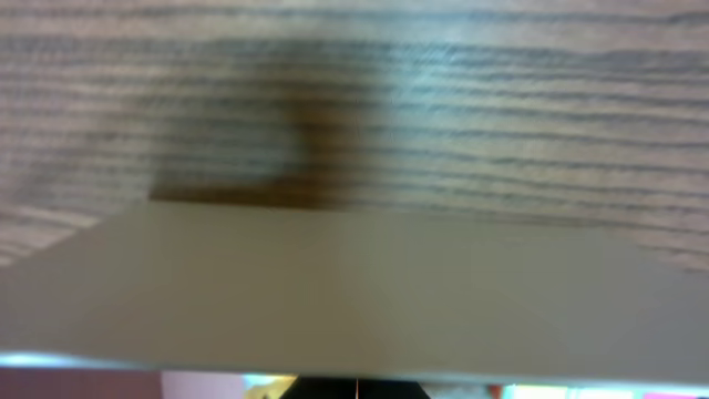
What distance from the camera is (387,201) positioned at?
14.6 centimetres

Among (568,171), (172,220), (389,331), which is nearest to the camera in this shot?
(389,331)

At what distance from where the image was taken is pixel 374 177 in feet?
0.471

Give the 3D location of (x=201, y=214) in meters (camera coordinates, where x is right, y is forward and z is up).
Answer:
(-0.055, 0.132, -0.006)

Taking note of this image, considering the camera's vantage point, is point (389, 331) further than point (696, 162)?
No

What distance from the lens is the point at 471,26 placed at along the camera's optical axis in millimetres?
130

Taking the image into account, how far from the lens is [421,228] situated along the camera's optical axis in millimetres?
131

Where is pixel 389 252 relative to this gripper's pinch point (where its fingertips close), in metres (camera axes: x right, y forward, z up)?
(0.011, 0.011, 0.019)

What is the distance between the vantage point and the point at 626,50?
13.2 centimetres

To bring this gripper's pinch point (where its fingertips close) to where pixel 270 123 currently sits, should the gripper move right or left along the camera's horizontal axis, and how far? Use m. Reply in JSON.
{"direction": "left", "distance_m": 0.031}

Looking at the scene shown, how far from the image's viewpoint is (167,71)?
134 millimetres

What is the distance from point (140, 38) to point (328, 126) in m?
0.076

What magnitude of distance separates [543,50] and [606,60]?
24 millimetres

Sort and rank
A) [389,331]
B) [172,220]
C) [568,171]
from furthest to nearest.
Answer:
[568,171], [172,220], [389,331]

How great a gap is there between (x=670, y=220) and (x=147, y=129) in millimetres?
215

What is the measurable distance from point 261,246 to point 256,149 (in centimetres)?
5.0

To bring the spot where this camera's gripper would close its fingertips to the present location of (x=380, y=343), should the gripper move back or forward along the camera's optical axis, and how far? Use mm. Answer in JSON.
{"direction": "back", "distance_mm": 31}

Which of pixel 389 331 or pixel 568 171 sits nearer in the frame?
pixel 389 331

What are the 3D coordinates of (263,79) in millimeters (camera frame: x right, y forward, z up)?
(-33, 134, 45)

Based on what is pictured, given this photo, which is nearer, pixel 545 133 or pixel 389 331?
pixel 389 331

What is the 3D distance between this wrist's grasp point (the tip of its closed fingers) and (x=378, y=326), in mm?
29

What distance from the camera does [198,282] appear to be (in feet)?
0.266

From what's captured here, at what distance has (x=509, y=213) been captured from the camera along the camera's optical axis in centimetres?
14.7

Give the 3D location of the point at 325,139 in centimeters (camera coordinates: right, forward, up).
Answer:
(-1.0, 14.0, 2.3)

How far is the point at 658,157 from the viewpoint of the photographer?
0.142 meters

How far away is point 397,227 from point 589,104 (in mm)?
89

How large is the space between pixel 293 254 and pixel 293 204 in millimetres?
48
